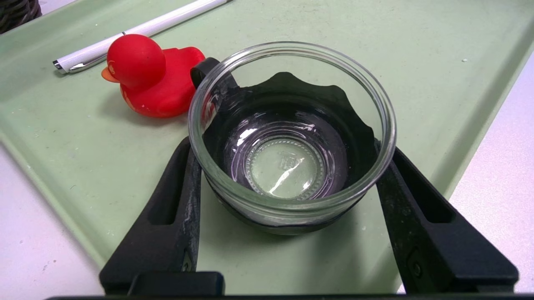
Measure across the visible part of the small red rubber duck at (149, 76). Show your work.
True size ≈ 3.7 cm
Endpoints: (139, 112), (158, 46)
Apparent size = sqrt((158 - 139)^2 + (112 - 46)^2) = 69 px
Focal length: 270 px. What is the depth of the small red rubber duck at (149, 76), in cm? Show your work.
Depth = focal length * true size / apparent size = 270 * 3.7 / 69 = 14.5 cm
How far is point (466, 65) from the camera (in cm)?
18.2
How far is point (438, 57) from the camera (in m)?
0.186
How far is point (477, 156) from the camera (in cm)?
14.7
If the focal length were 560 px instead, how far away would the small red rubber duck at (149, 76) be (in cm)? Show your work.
Depth = focal length * true size / apparent size = 560 * 3.7 / 69 = 30.0 cm
